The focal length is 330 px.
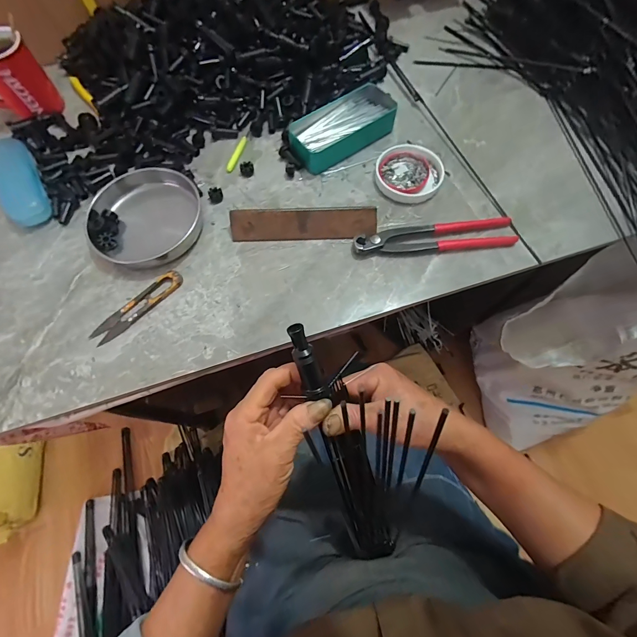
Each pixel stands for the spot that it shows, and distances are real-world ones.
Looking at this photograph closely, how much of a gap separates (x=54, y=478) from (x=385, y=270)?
4.046ft

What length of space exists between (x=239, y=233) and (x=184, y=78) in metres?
0.285

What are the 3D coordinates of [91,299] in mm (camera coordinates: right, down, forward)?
(-275, -22, 397)

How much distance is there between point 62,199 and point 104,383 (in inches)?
10.76

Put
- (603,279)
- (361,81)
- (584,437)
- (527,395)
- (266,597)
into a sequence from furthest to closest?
(584,437) → (527,395) → (603,279) → (361,81) → (266,597)

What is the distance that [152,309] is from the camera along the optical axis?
38.8 cm

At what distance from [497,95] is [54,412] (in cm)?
73.0

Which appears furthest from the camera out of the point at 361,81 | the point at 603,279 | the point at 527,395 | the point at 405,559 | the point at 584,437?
the point at 584,437

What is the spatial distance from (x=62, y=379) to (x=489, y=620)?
1.439ft

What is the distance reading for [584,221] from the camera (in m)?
0.429

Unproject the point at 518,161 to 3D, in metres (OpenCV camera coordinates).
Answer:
(0.288, -0.226, 0.471)

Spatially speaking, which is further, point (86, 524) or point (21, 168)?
point (86, 524)

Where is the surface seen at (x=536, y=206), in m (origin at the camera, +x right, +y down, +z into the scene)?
(0.294, -0.151, 0.442)

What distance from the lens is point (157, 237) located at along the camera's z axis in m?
0.416

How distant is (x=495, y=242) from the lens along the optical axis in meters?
0.403

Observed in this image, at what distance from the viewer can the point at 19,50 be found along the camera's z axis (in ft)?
1.515

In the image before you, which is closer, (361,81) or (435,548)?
(435,548)

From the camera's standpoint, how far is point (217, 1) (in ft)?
1.602

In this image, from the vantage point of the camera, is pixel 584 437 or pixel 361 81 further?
pixel 584 437

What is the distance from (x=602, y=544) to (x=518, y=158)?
0.469 meters

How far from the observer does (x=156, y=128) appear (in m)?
0.471

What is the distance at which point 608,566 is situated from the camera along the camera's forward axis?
0.823ft

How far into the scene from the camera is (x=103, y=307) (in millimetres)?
391
